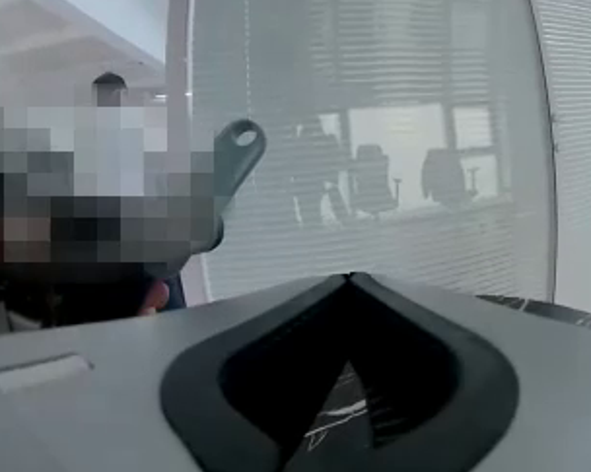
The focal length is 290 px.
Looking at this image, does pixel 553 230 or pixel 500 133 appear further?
pixel 553 230

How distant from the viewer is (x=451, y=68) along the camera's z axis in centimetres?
62.7

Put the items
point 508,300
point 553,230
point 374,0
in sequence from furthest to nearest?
point 553,230
point 508,300
point 374,0

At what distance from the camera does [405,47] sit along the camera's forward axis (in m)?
0.618

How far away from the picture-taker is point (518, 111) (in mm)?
649

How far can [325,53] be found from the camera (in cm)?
63.7

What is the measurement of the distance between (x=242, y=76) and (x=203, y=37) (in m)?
0.154

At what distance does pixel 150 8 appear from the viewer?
73.54 inches

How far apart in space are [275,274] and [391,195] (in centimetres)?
37.0

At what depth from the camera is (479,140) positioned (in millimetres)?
683

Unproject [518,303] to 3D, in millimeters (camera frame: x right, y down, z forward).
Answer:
(530, 206, 629)

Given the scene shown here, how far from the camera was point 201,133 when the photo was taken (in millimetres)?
713

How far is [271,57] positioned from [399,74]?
342 mm

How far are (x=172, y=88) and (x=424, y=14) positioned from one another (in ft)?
2.340

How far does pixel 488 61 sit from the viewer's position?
61.0cm

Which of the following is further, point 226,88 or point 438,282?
point 438,282

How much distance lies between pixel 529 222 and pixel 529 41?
581 millimetres

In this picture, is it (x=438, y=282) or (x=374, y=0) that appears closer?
(x=374, y=0)

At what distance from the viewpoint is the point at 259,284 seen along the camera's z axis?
0.821 meters

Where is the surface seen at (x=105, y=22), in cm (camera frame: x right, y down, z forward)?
(-147.8, -139.4, 163.3)

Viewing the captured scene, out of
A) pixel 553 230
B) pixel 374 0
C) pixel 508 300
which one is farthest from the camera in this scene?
pixel 553 230

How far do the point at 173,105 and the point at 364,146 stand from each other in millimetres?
497

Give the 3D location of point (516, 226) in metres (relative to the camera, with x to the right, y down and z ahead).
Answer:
(0.656, 0.012, 0.754)
